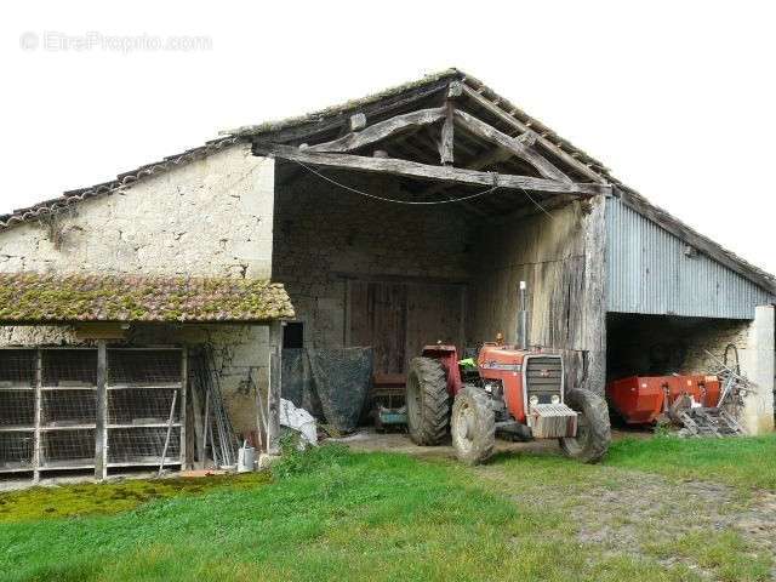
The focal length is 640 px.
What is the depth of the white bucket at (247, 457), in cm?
764.5
